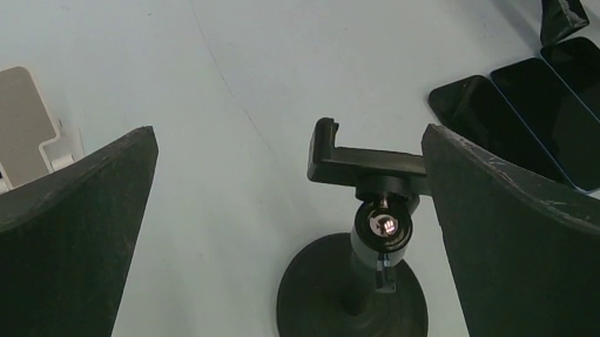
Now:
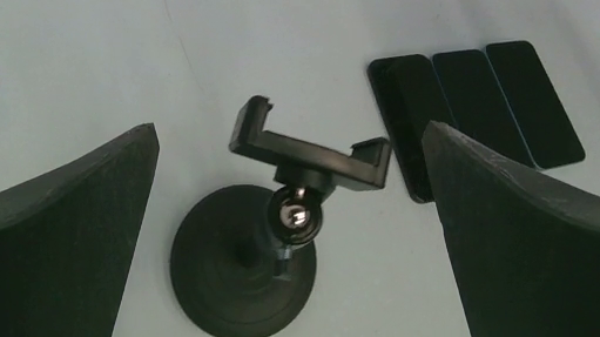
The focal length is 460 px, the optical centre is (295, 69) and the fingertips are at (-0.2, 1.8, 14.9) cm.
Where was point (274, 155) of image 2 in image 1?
[350, 171]
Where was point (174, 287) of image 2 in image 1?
out of view
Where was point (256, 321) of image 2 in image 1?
out of view
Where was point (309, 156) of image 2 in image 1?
[383, 164]
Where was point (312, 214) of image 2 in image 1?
[401, 221]
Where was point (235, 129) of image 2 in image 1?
[309, 156]
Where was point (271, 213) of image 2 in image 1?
[361, 225]
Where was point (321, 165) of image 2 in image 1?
[396, 169]
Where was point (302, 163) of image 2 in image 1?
[378, 171]
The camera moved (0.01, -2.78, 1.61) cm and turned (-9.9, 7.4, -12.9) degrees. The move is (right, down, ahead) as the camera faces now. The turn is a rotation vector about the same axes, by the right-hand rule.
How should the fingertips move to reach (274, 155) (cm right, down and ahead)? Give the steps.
Same point in image 1: (350, 171)
Lens distortion: small
With the camera's turn undone = (350, 171) rotated by (9.9, -7.4, 12.9) degrees = (275, 93)
Shift in y = 93 - 155 = -62 px
Pixels from centre = 93 - 69 = 24 px
Depth = (focal length · move down - pixels from centre · move ahead) / shift = (460 · (-2.78) - 24 · 1.61) / (-62) = (-1278.8 - 38.64) / (-62) = -1317.44 / (-62) = 21.2 cm
Right of the camera = (x - centre x) · depth / focal length = (274 - 295) · 21.2 / 460 = -1.0 cm
Down from the camera = (y - centre y) · depth / focal length = (155 - 69) · 21.2 / 460 = 4.0 cm
From the fingertips = (right, down, depth) - fingertips = (-1.0, 4.0, 21.2) - (-0.2, 1.8, 14.9) = (-0.8, 2.2, 6.3) cm
If I closed now, would that point be between the fingertips? no
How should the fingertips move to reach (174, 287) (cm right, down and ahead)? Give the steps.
Same point in image 1: out of view, so can't triangulate
Estimated depth ≈ 32.9 cm
Right of the camera = (x - centre x) · depth / focal length = (174 - 295) · 32.9 / 460 = -8.7 cm
Down from the camera = (y - centre y) · depth / focal length = (287 - 69) · 32.9 / 460 = 15.6 cm
From the fingertips = (right, down, depth) - fingertips = (-8.7, 15.6, 32.9) - (-0.2, 1.8, 14.9) = (-8.5, 13.8, 18.0) cm
If I closed now, would that point be between the fingertips? no
